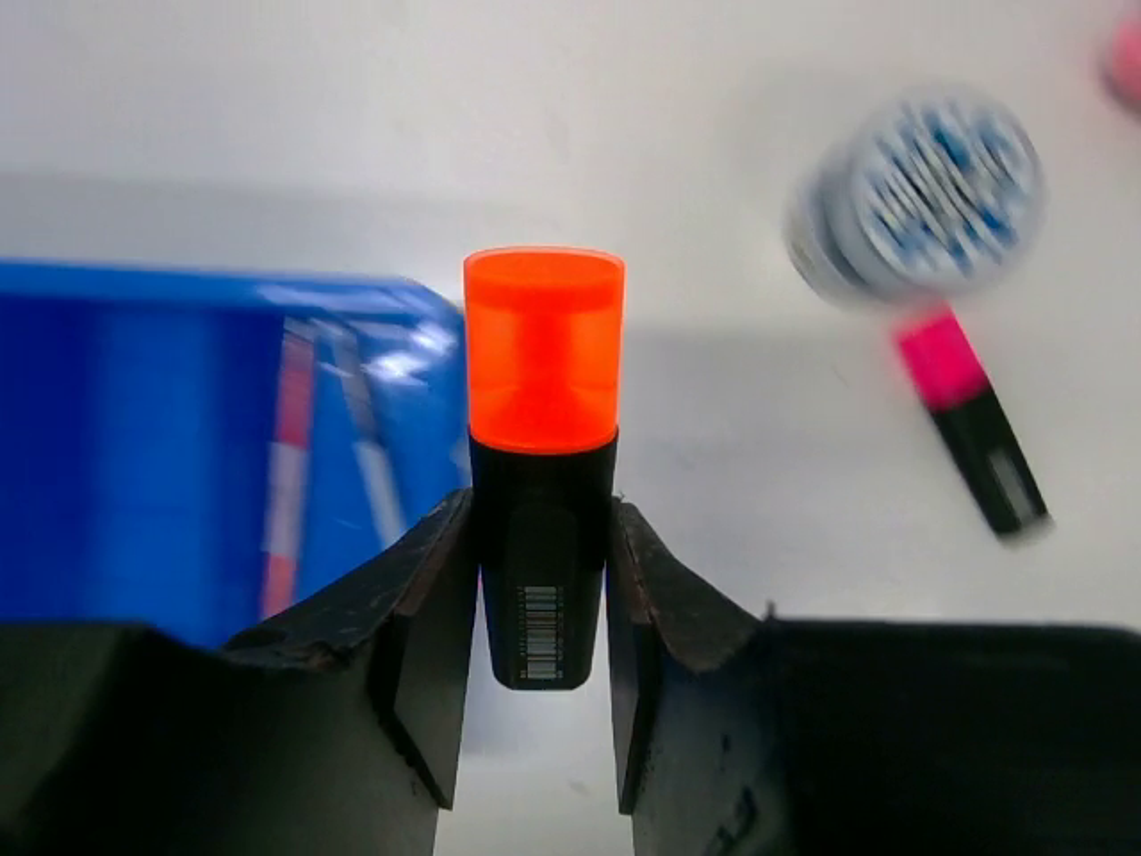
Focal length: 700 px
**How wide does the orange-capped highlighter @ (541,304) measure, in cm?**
That'd be about 2.6 cm.

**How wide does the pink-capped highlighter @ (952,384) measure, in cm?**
That'd be about 2.7 cm.

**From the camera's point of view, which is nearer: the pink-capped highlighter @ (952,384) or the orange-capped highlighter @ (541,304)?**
The orange-capped highlighter is closest.

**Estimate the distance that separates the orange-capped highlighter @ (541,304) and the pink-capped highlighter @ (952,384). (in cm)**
That's roughly 24.3 cm.

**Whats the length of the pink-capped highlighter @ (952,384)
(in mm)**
That's around 101 mm.

